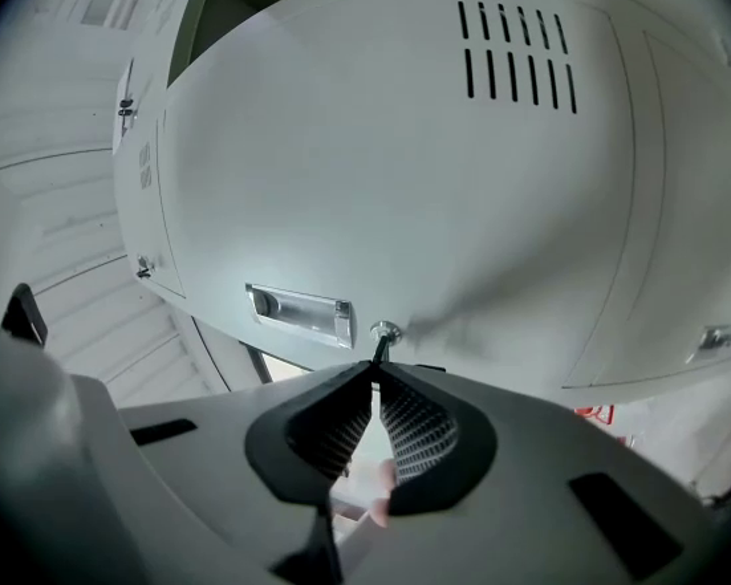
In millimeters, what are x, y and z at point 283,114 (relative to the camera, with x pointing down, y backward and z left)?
(-109, -93, 54)

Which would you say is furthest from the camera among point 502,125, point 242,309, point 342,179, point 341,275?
point 242,309

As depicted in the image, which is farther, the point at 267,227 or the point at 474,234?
the point at 267,227

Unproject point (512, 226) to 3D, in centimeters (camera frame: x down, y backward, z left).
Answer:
(-3.6, -9.5, -8.5)

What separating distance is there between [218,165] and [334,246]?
128 millimetres

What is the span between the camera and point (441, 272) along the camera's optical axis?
0.106 meters

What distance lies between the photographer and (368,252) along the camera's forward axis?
0.115m

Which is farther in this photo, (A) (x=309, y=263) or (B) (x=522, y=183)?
(A) (x=309, y=263)

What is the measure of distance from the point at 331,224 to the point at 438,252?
6.5 cm

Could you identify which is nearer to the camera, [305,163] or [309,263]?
[305,163]

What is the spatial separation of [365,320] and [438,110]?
0.427 ft

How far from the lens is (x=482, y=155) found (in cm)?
7.3

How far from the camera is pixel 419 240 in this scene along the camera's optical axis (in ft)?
0.334

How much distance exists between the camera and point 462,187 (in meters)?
0.083

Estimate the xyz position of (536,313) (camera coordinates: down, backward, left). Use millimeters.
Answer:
(15, -95, -99)

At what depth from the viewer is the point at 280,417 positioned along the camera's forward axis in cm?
5.6

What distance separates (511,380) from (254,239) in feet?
0.750

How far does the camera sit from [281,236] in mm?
132

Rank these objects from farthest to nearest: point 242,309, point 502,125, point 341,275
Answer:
point 242,309 > point 341,275 > point 502,125

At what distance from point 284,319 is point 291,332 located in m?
0.014

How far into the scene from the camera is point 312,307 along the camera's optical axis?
0.150 m

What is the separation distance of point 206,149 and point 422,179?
0.611 feet

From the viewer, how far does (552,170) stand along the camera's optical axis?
0.205 ft
